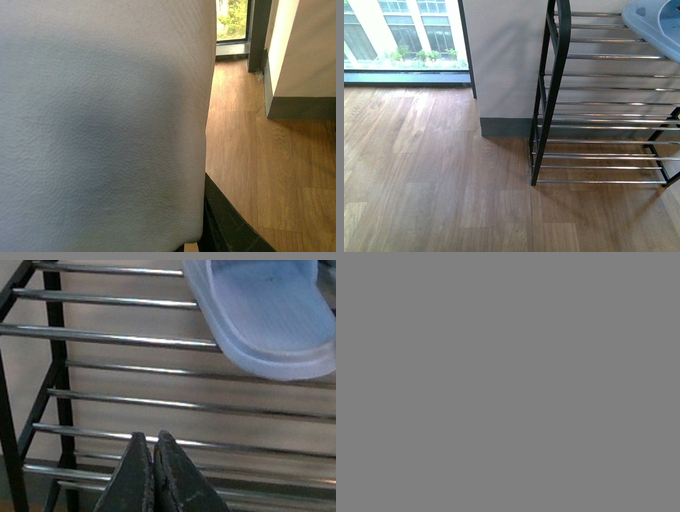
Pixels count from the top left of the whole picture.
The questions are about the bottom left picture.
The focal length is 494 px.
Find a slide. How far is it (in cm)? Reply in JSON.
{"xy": [261, 292], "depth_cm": 38.4}
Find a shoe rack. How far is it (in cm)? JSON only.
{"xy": [14, 332], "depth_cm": 38.2}
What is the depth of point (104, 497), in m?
0.078
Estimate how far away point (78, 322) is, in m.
0.613
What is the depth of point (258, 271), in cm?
41.6
